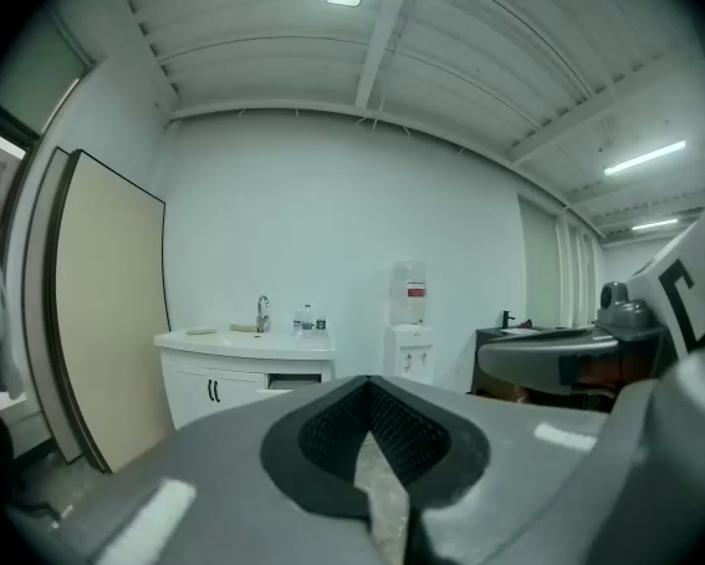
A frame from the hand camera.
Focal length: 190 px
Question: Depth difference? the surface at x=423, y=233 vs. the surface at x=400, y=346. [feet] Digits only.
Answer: 1.2

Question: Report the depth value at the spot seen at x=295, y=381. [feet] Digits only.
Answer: 3.1

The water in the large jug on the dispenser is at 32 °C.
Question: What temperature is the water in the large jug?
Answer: The water in the large jug is at 32 °C.

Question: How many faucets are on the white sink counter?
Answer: There is one faucet on the white sink counter.

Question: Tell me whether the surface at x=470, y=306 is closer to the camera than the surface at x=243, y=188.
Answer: No.

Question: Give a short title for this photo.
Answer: Robot gripper facing a white-walled room

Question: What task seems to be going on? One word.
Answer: Navigation

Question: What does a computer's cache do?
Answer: A cache stores frequently used data so it can be accessed more quickly.

